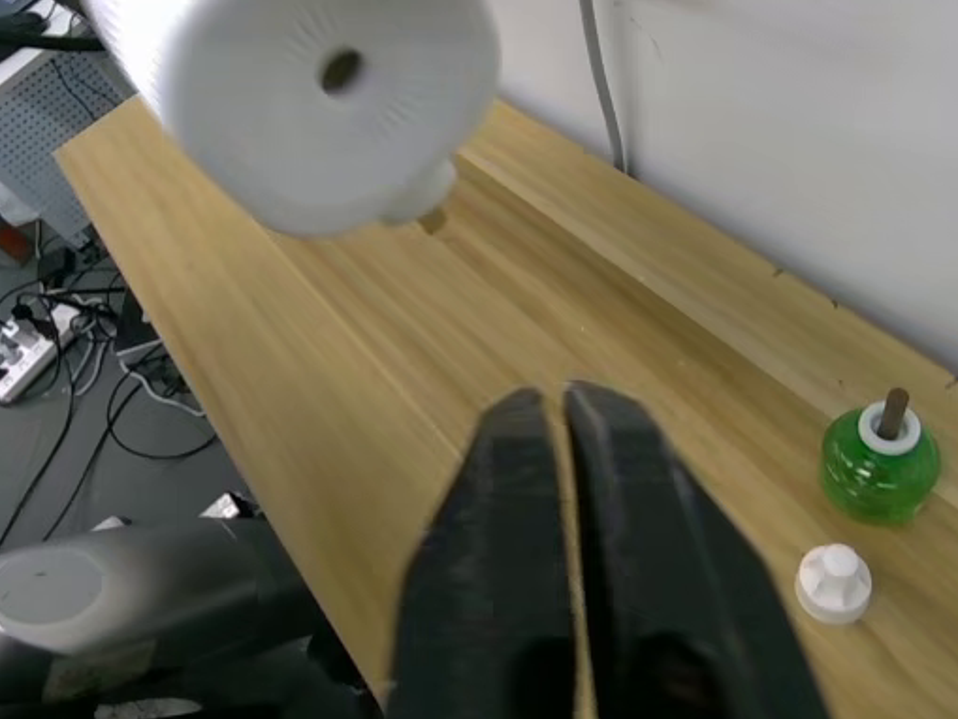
* **gripper opening for the white cap located at <832, 584>:** 2.7 centimetres
* **viewer distance to the white cap located at <832, 584>:** 27.3 centimetres
